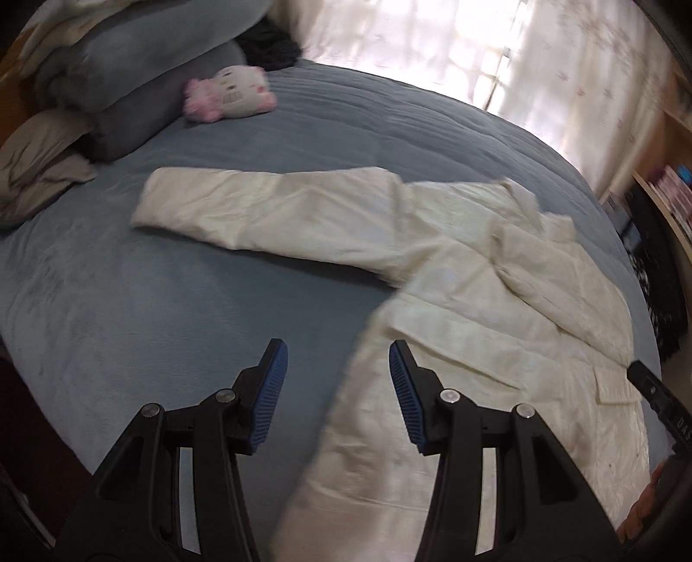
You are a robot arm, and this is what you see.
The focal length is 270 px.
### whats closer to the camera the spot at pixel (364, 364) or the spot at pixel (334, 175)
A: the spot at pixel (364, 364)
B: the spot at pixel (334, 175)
A: the spot at pixel (364, 364)

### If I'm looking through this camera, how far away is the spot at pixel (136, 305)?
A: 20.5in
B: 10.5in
B: 10.5in

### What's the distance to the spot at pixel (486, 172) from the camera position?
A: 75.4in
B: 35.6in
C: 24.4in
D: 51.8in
C: 24.4in

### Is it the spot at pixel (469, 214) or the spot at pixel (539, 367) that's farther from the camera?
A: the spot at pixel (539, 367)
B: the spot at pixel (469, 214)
B: the spot at pixel (469, 214)

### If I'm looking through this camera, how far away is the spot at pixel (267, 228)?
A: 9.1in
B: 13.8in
B: 13.8in

